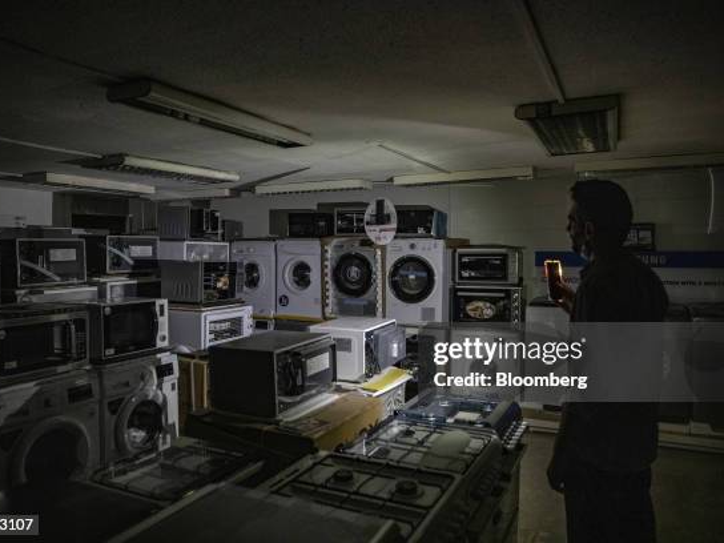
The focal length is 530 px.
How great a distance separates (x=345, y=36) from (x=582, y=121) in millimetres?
1909

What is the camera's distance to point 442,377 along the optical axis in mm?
5794

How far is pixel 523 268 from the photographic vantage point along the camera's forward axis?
626cm

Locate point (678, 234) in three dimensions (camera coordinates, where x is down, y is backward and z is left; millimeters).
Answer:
(-383, -5652, -3305)

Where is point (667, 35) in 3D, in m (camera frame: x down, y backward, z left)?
(-0.92, -2.11, -1.19)

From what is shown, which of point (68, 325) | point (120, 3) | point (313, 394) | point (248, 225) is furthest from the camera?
point (248, 225)

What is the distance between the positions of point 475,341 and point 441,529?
4.20 metres

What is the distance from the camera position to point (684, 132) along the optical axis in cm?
402

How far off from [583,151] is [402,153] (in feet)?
4.79

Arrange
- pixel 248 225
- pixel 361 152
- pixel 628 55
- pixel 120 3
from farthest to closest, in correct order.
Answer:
1. pixel 248 225
2. pixel 361 152
3. pixel 628 55
4. pixel 120 3

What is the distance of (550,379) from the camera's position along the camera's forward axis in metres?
5.62

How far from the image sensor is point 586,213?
7.70ft

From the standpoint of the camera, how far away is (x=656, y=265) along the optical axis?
5.73m

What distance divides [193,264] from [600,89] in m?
3.81

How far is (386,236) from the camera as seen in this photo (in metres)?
4.27

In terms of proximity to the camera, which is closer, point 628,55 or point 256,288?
point 628,55

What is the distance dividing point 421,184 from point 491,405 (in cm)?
394

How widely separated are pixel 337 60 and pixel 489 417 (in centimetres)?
180

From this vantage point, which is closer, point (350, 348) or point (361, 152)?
point (350, 348)

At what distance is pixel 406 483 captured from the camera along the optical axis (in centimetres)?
160

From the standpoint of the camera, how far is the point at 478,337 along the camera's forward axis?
551 cm

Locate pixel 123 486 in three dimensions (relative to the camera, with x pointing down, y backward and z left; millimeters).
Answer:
(645, -1565, 717)
